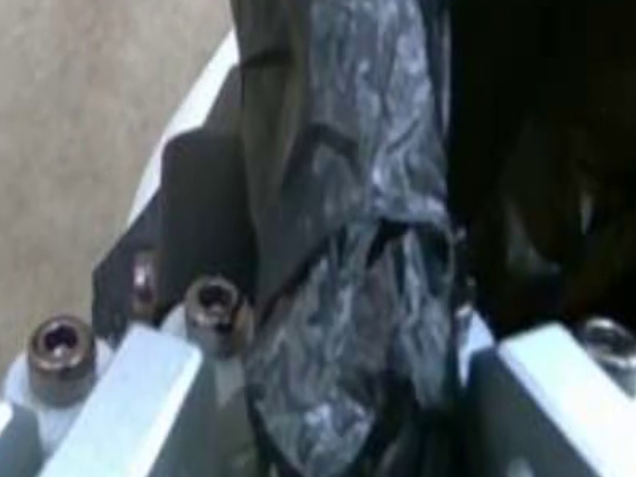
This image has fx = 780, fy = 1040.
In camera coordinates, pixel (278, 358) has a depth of 8.5 cm.
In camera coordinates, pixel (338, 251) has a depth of 8.8 cm.
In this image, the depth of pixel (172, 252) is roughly 11.3 cm.
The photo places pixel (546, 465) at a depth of 8.2 cm.
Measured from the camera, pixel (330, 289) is 8.6 cm away.
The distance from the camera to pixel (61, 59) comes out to 46.7 cm.
